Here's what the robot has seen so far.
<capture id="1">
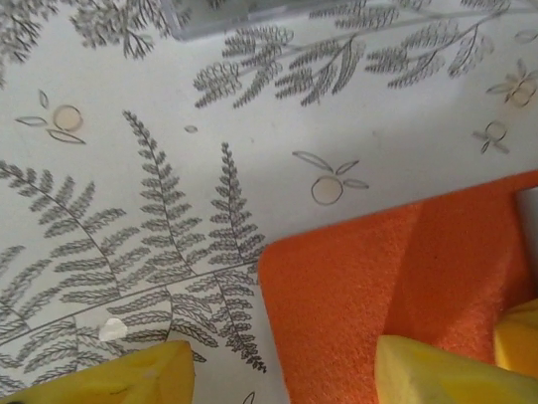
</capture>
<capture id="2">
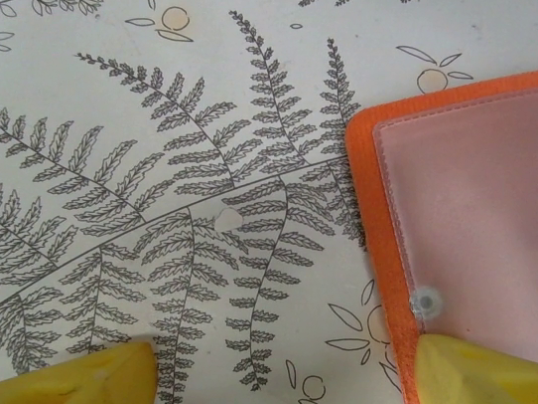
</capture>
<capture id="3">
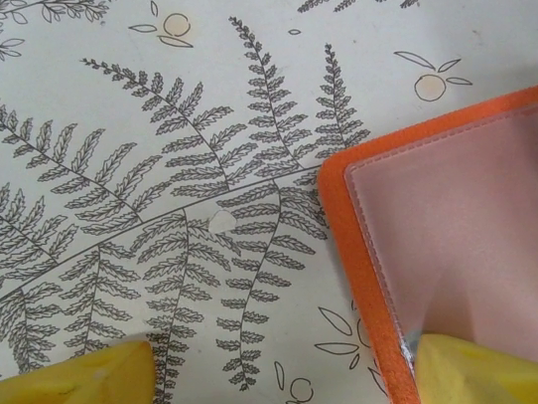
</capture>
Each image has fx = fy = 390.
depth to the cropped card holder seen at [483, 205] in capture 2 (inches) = 3.9
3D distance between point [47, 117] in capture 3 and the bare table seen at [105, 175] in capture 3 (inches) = 0.9
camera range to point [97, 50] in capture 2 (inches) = 4.2
